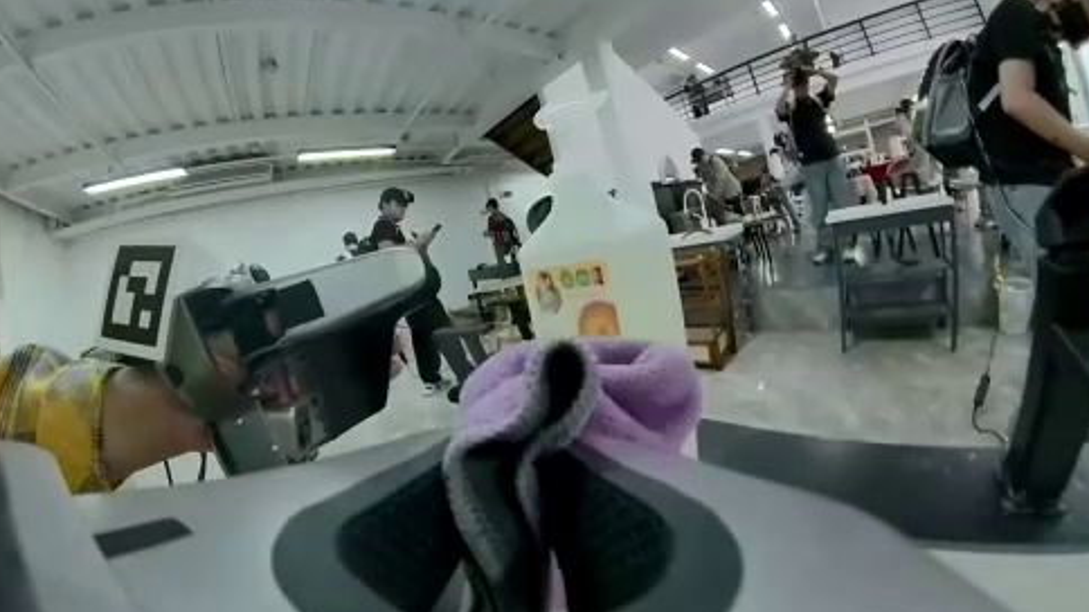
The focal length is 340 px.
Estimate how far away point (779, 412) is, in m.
1.215
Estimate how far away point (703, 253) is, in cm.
196.4
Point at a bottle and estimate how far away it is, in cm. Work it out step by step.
Location: (597, 264)
Edge pixels: (529, 239), (658, 216)
Size in pixels = √((658 - 529)² + (239 - 216)²) = 131 px
Real size ≈ 9.0 cm
Depth = focal length × real size / size in pixels = 340 × 9.0 / 131 = 23.4 cm
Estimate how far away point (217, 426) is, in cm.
12.9
